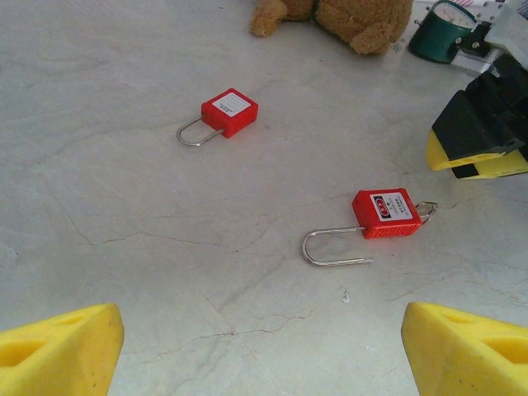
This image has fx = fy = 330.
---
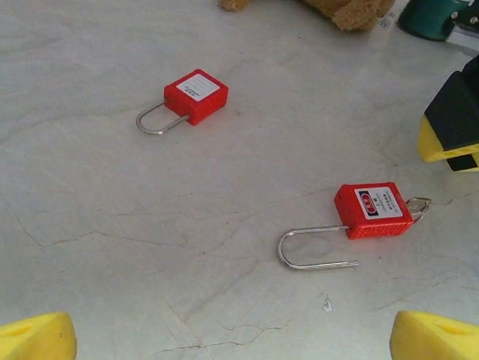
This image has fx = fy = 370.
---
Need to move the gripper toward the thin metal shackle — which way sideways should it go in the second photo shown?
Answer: left
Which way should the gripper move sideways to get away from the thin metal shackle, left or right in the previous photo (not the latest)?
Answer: right
